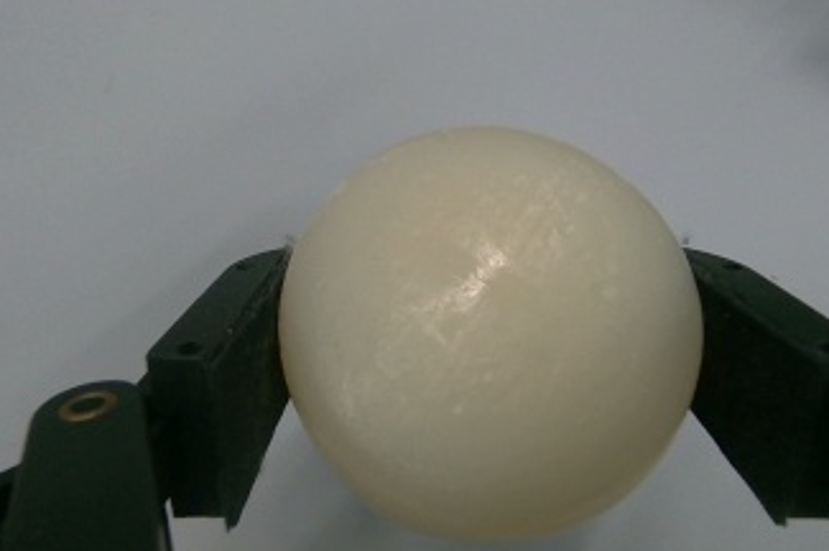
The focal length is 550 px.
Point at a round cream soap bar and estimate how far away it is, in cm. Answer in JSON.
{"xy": [491, 322], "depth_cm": 7.0}
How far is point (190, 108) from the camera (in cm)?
18.4
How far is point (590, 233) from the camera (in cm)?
7.5
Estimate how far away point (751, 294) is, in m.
0.079
